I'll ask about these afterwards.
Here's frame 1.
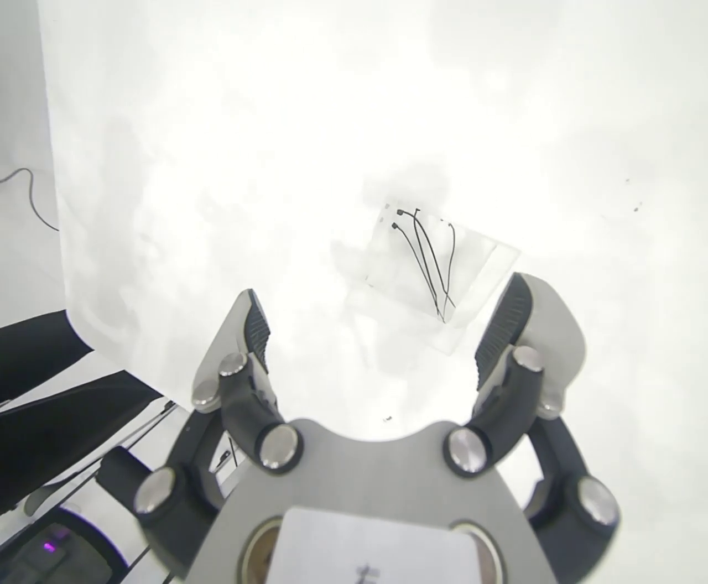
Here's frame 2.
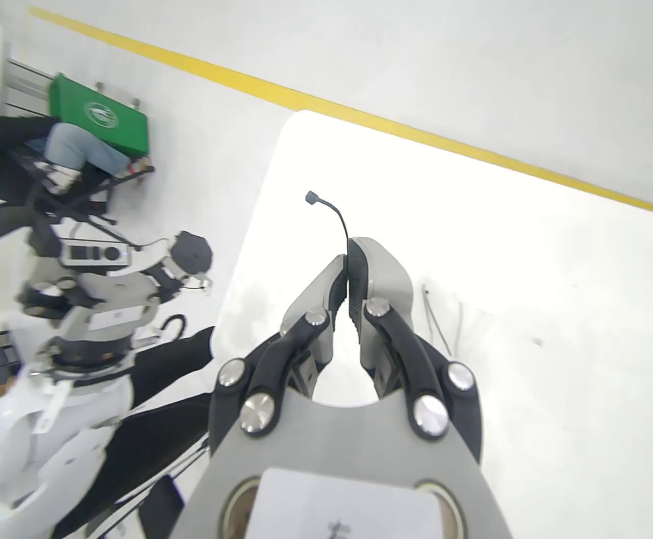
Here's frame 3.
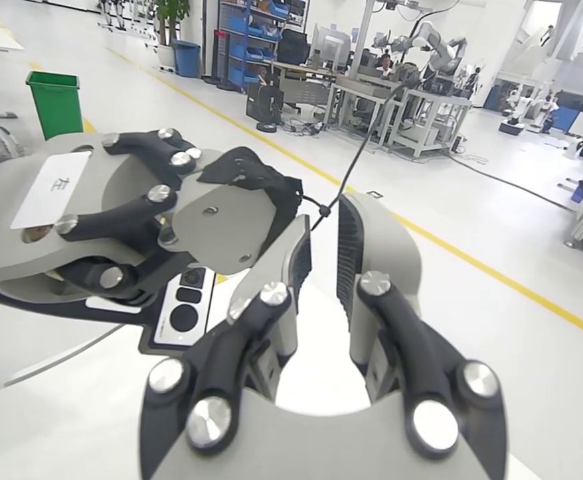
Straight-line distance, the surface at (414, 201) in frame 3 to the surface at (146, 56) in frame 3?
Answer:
about 526.0 cm
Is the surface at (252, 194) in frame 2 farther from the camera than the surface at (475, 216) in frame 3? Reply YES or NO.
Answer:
NO
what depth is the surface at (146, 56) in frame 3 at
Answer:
about 514.6 cm
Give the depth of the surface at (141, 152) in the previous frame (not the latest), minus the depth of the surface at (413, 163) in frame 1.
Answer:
152.2 cm
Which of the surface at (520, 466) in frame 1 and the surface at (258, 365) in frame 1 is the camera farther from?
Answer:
the surface at (520, 466) in frame 1
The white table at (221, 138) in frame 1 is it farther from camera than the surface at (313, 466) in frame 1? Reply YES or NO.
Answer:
YES
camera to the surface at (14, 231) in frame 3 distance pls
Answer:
about 12.4 cm
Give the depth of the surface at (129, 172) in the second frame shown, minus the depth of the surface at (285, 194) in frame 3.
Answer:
158.2 cm
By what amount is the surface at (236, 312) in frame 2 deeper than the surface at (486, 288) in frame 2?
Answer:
about 19.3 cm
